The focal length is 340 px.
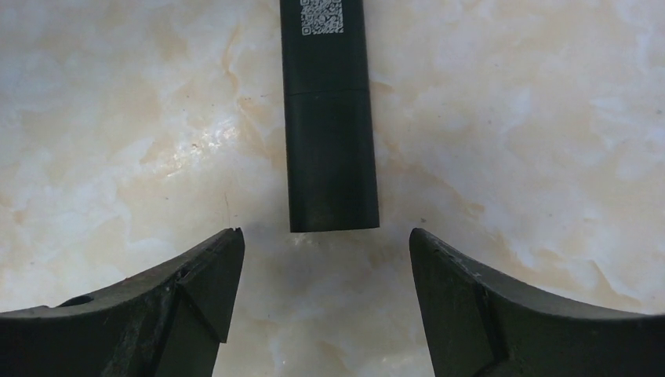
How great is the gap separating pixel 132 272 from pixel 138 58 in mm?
106

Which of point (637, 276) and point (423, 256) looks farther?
point (637, 276)

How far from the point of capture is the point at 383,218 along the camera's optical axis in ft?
0.519

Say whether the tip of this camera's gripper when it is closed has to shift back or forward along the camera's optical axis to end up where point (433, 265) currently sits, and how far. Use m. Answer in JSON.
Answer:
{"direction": "back", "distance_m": 0.033}

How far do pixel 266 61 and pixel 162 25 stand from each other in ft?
0.190

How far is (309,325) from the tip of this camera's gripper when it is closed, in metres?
0.042

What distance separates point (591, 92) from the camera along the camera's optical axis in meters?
0.162

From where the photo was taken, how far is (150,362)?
0.074 meters

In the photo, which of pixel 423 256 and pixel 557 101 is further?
pixel 557 101

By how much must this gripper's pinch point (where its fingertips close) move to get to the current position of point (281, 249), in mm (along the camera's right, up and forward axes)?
(-20, -7, 9)

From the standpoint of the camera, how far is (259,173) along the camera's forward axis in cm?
16.2

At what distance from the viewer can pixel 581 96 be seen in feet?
0.530

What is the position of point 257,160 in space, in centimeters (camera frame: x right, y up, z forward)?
(-3.6, 1.4, 16.3)

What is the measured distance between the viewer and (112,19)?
0.568 feet

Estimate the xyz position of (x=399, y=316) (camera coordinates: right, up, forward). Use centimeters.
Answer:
(3.0, -5.7, 15.3)

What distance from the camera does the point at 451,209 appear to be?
15.8cm

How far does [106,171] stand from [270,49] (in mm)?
100

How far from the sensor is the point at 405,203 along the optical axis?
15.9 centimetres

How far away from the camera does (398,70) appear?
0.165 m

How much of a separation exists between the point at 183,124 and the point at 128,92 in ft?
0.112

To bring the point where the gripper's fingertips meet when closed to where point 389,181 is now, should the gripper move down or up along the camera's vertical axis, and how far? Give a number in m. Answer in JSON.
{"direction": "up", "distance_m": 0.025}

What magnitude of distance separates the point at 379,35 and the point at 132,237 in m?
0.155

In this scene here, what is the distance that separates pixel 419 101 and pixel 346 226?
7.1 cm

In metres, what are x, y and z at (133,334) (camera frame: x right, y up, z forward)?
(-0.040, -0.029, 0.068)
